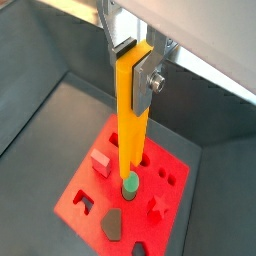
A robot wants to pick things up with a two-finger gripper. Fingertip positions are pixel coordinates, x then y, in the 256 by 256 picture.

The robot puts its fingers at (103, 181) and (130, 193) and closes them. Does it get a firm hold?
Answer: No

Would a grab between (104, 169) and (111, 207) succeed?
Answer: No

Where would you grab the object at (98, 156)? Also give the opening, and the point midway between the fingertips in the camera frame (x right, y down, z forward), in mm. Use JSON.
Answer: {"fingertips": [[100, 147], [101, 185]], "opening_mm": 69, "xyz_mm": [-54, 64, 353]}

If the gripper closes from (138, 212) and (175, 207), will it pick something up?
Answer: Yes

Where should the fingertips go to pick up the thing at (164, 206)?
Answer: [[147, 194], [165, 225]]

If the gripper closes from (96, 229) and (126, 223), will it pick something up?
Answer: Yes

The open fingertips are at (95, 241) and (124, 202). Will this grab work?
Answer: Yes

